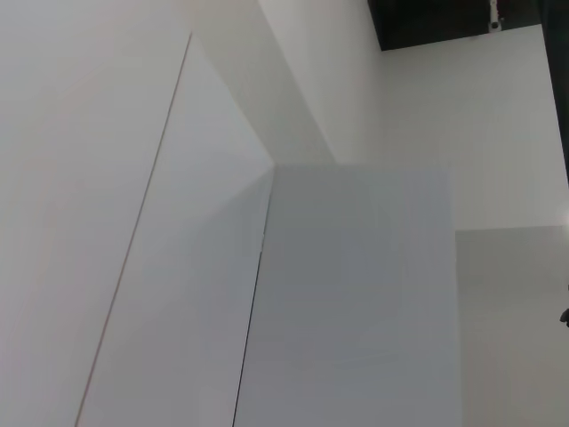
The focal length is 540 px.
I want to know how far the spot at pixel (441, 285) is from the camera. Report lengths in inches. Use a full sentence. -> The camera sees the spot at pixel (441, 285) at a depth of 40.0 inches.
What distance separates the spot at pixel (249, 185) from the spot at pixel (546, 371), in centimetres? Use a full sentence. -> The 3D distance between the spot at pixel (249, 185) and the spot at pixel (546, 371) comes to 123.2 centimetres.
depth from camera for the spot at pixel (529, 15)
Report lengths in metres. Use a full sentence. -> The range from the camera to the spot at pixel (529, 15) is 2.543 metres.
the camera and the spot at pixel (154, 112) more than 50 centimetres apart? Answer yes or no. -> Yes.
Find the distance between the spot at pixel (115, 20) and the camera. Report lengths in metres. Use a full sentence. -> Relative to the camera, the spot at pixel (115, 20) sits at a depth of 0.733 metres.
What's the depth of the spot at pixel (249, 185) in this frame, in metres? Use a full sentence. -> The distance from the camera to the spot at pixel (249, 185) is 1.118 metres.
